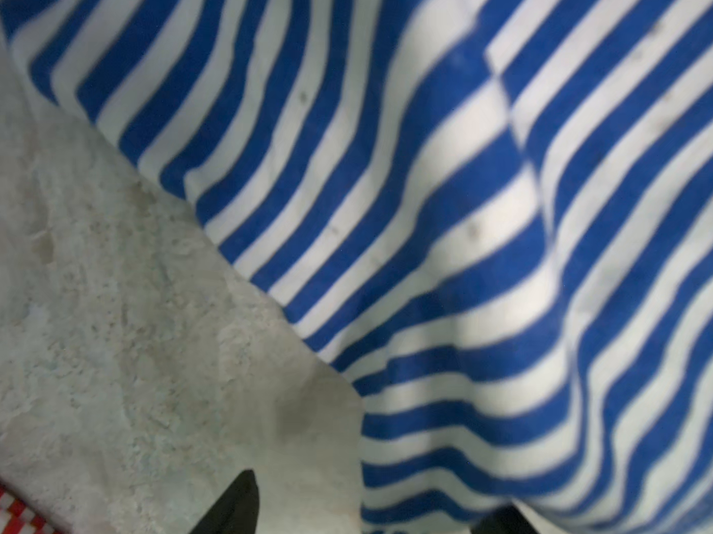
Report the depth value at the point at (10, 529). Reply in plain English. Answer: The camera is separated from the point at (10, 529) by 11.9 cm.
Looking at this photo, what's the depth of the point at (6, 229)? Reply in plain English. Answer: The distance between the camera and the point at (6, 229) comes out to 9.2 cm.
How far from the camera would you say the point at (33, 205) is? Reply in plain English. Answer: From the viewpoint of this photo, the point at (33, 205) is 8.8 cm away.
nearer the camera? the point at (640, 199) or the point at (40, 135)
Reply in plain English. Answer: Comparing the point at (640, 199) with the point at (40, 135), the nearer to the camera is the point at (640, 199).
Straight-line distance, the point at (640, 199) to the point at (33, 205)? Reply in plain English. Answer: Measured in 3D, the distance from the point at (640, 199) to the point at (33, 205) is 13.4 cm.
